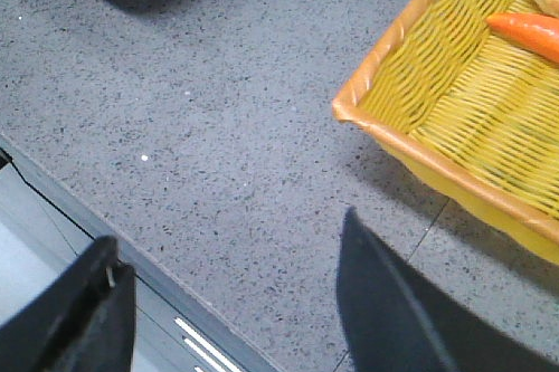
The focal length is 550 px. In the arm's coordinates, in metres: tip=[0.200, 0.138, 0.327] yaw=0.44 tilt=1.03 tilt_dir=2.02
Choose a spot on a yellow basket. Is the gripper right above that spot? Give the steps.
Yellow basket: at (479, 116)
Spot straight below the gripper: below the picture
Gap right in the picture ≈ 0.164 m
Gap up in the picture ≈ 0.185 m
Picture right, in the arm's axes = (cos(yaw), sin(yaw)) = (cos(0.44), sin(0.44)) = (0.905, 0.426)
Picture up, in the arm's axes = (-sin(yaw), cos(yaw)) = (-0.426, 0.905)
Move = gap right × picture right + gap up × picture up = 0.164 × (0.905, 0.426) + 0.185 × (-0.426, 0.905) = (0.070, 0.237) m
Target = tip + move = (0.200, 0.138) + (0.070, 0.237) = (0.270, 0.375) m
Distance to move = √(0.070² + 0.237²) = 0.247 m
Lined up (within 0.02 m)? 0.247 ≥ 0.02, so no
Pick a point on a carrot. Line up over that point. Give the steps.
Carrot: at (553, 38)
Spot straight below the gripper: below the picture
Gap right in the picture ≈ 0.223 m
Gap up in the picture ≈ 0.233 m
Picture right, in the arm's axes = (cos(yaw), sin(yaw)) = (cos(0.44), sin(0.44)) = (0.905, 0.426)
Picture up, in the arm's axes = (-sin(yaw), cos(yaw)) = (-0.426, 0.905)
Move = gap right × picture right + gap up × picture up = 0.223 × (0.905, 0.426) + 0.233 × (-0.426, 0.905) = (0.103, 0.306) m
Target = tip + move = (0.200, 0.138) + (0.103, 0.306) = (0.303, 0.444) m
Distance to move = √(0.103² + 0.306²) = 0.323 m
Lined up before the move (within 0.02 m)? 0.323 ≥ 0.02, so no
